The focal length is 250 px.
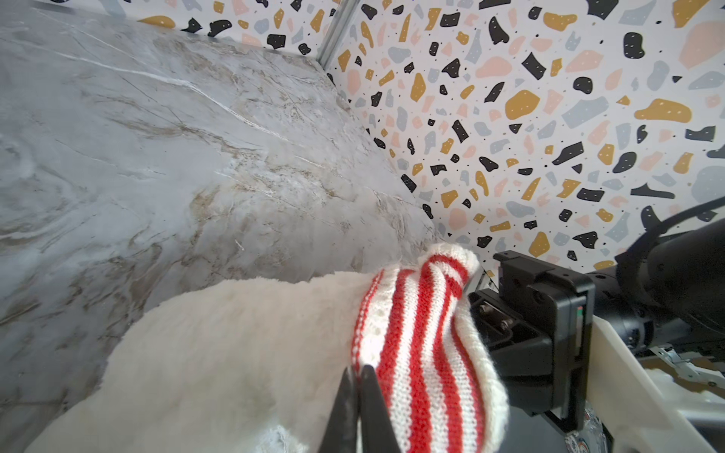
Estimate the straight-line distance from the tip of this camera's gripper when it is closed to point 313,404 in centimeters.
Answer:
2.3

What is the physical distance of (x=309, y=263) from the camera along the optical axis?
1.329ft

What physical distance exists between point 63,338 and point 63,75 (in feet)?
1.022

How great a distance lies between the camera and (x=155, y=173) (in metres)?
0.331

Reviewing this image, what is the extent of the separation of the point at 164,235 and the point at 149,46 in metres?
0.332

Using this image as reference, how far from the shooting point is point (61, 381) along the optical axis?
0.693ft

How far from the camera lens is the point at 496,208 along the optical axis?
2.257 ft

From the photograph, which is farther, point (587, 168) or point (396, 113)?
point (396, 113)

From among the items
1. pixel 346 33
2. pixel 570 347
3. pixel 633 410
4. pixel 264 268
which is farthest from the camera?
pixel 346 33

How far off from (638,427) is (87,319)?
391 millimetres

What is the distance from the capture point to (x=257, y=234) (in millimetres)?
376

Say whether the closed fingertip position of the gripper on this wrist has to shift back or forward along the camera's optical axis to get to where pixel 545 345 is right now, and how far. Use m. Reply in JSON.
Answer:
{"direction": "forward", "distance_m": 0.049}

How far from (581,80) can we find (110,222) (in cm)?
83.4

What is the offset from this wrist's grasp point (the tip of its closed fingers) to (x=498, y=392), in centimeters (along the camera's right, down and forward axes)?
(5.4, 0.3, 0.3)

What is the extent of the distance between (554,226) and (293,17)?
0.812 metres

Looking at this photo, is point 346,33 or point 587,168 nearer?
point 587,168

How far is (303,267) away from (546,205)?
61.1 centimetres

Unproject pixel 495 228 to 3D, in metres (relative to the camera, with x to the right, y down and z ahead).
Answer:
(0.380, -0.026, 0.705)

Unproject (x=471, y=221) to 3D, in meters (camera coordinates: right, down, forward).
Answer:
(0.324, -0.045, 0.730)

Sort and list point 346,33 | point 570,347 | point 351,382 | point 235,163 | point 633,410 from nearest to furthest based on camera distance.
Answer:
point 351,382 < point 633,410 < point 570,347 < point 235,163 < point 346,33

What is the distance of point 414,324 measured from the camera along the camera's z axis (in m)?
0.104

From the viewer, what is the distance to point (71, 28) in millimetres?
356

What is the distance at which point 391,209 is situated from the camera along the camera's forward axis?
0.610m

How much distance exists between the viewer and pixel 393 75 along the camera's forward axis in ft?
2.330

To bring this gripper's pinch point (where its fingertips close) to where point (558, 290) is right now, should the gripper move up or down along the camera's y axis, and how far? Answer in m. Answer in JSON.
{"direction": "up", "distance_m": 0.023}

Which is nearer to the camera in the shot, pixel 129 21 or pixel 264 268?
pixel 264 268

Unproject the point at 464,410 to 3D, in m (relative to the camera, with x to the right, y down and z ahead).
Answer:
(0.038, 0.058, 0.092)
